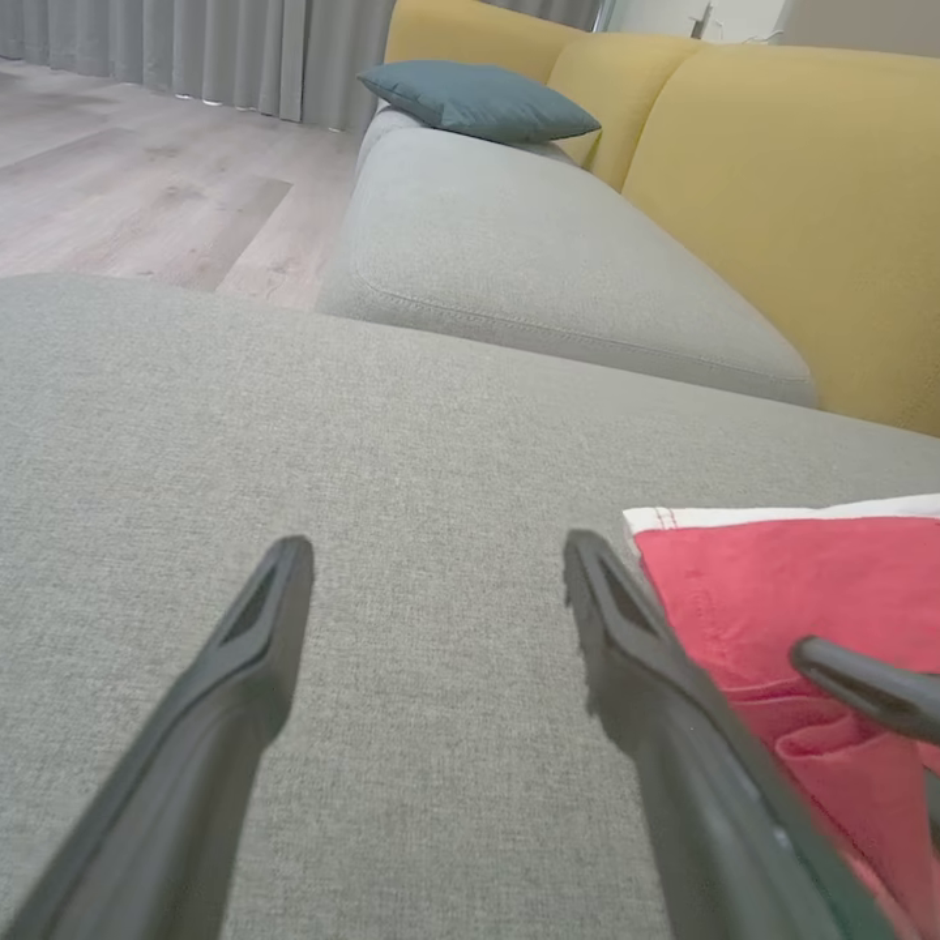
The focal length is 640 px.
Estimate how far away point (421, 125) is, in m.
1.517
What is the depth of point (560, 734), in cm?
20.5
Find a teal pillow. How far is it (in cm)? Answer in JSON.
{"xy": [483, 102], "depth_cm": 150.5}
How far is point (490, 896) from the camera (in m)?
0.167
